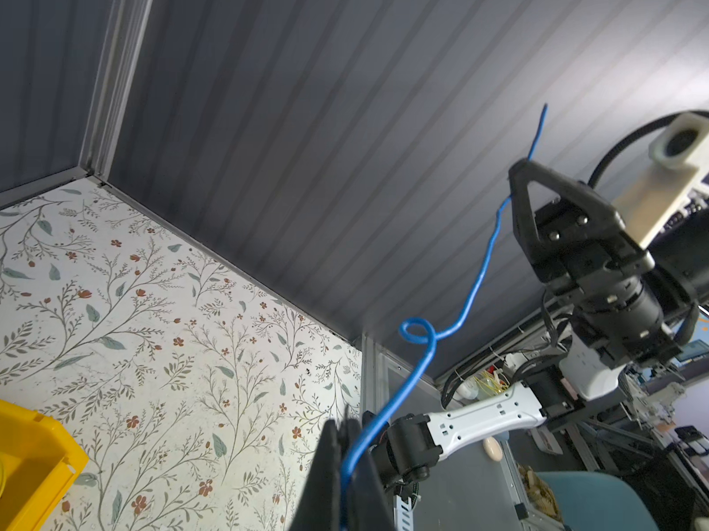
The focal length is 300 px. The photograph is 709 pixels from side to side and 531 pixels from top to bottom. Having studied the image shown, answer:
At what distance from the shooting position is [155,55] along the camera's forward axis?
521 millimetres

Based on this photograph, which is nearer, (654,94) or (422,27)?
(422,27)

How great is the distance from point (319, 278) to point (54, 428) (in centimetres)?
52.5

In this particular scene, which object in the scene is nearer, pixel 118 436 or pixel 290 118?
pixel 118 436

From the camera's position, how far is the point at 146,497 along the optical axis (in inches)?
13.52

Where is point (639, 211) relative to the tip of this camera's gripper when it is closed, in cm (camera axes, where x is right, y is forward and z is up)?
(22.7, 15.1, 9.1)

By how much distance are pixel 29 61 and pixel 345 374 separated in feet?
2.381

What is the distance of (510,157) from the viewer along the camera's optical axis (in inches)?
22.78

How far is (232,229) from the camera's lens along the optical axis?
0.691m

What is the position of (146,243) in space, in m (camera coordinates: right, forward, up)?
(-0.409, 0.562, 0.041)

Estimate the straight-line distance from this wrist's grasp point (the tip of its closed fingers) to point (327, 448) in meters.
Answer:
0.016

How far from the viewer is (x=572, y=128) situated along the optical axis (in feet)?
1.806

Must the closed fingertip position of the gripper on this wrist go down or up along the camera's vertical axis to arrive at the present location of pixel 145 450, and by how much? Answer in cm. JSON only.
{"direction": "down", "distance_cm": 17.2}

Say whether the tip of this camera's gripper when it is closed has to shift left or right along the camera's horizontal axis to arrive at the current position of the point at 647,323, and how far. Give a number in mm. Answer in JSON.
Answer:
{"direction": "right", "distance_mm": 275}

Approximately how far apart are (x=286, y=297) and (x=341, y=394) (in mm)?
275

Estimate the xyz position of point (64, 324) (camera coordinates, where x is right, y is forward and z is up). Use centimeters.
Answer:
(-40.7, 39.5, -7.7)

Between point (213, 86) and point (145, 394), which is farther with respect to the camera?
point (213, 86)

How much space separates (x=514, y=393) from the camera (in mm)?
537

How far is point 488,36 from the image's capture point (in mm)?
488

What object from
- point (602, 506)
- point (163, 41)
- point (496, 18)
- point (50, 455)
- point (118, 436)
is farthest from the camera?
point (602, 506)

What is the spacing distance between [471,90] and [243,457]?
670mm

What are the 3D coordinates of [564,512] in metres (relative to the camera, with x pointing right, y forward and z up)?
(0.937, 1.388, -1.037)

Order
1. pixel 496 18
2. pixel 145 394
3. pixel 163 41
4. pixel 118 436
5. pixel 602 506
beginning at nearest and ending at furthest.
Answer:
pixel 118 436 → pixel 145 394 → pixel 496 18 → pixel 163 41 → pixel 602 506

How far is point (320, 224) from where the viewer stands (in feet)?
2.198

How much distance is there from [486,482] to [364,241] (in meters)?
0.649

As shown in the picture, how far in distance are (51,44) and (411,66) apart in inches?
21.52

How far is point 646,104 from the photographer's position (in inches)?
20.79
